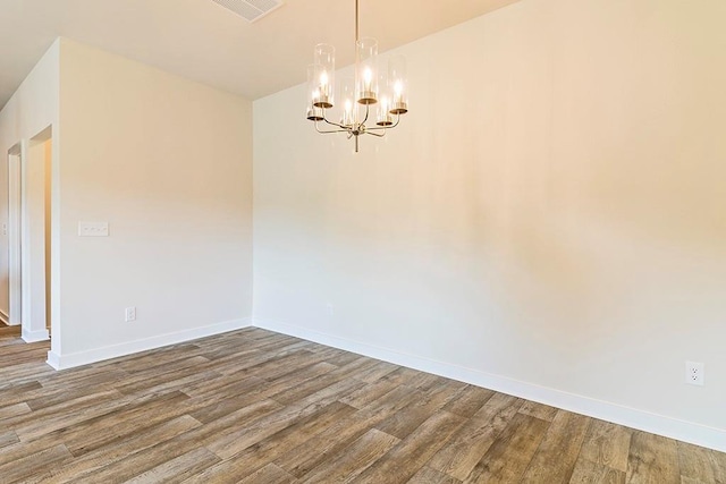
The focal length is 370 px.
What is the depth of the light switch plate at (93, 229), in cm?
328.1
